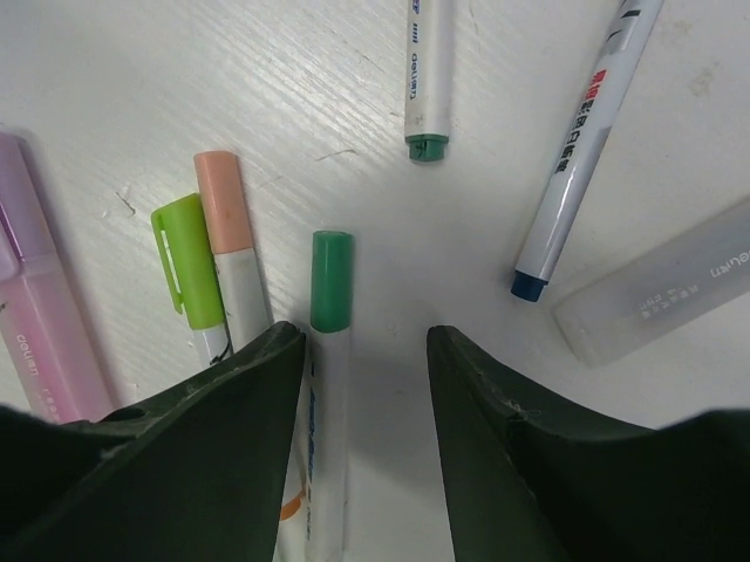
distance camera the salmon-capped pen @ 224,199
~13.7 cm.

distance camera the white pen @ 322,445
~15.3 cm.

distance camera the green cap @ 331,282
~14.0 cm.

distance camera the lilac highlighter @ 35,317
~14.1 cm.

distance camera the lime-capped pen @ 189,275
~14.0 cm.

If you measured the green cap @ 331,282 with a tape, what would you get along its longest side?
~3.1 cm.

